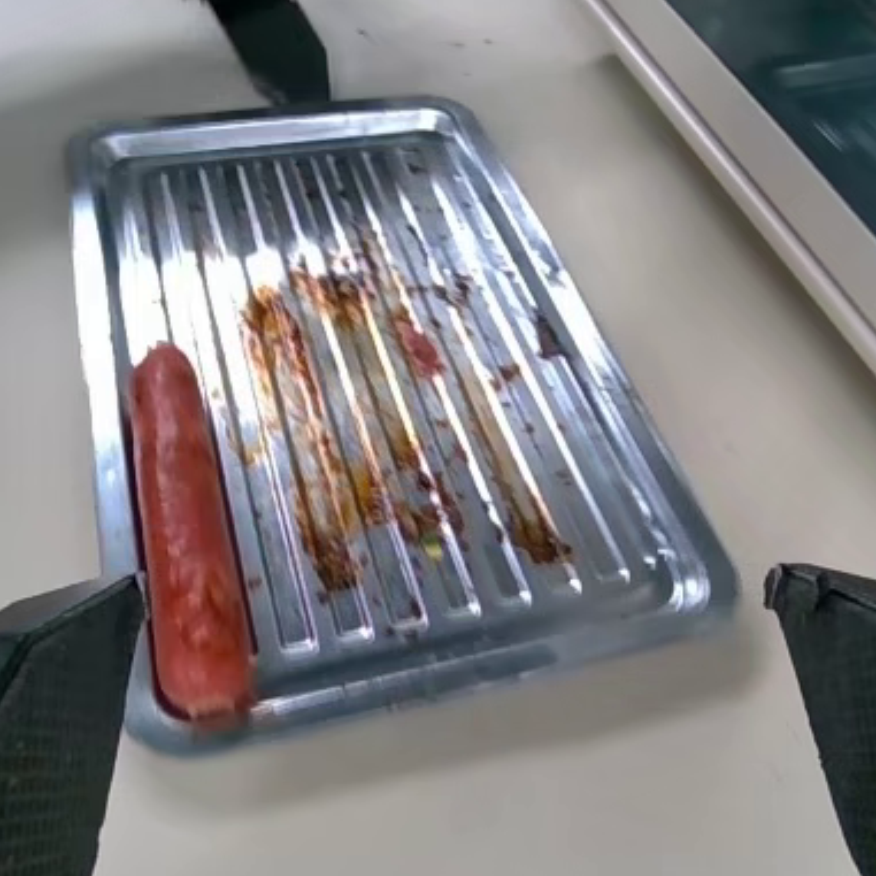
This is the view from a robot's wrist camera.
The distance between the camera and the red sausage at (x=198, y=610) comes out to 19.5cm.
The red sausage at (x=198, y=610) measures 1.9cm across.
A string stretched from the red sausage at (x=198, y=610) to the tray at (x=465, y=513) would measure 7.5cm.
